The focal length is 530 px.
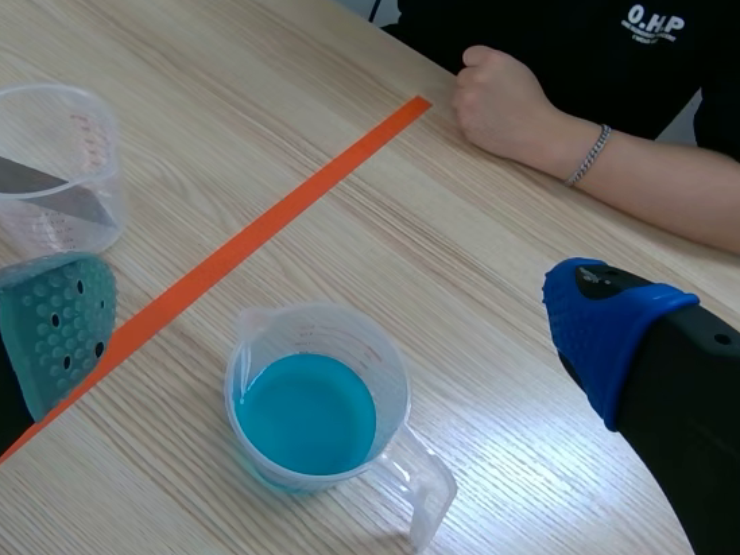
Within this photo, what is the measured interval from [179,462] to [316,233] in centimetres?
19.1

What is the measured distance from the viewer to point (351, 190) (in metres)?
0.449

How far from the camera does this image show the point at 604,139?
47.3cm

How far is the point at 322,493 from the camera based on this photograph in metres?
0.320

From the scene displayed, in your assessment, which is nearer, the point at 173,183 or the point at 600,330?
the point at 600,330

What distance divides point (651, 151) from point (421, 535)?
385 millimetres

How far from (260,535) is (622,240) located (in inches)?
15.43

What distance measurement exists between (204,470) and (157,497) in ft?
0.092

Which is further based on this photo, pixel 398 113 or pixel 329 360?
pixel 398 113

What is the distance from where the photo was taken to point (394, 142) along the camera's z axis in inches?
19.35

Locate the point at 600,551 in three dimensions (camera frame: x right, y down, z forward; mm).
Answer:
(147, 175, 334)

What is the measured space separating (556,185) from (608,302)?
1.463ft

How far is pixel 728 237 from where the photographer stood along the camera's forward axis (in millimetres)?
470

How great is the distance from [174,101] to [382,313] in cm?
26.6

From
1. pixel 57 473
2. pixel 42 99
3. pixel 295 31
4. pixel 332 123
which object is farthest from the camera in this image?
pixel 295 31

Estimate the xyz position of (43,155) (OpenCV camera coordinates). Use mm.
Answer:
(-226, -84, 362)

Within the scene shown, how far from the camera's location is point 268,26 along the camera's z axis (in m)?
0.545

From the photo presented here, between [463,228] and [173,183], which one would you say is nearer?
[173,183]

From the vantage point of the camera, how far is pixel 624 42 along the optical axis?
48.2 centimetres

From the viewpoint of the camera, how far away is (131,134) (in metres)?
0.434

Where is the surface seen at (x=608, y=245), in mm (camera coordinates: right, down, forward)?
(219, -29, 477)

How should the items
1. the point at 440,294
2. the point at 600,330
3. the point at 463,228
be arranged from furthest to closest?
the point at 463,228 → the point at 440,294 → the point at 600,330

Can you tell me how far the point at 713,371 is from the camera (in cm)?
7.1
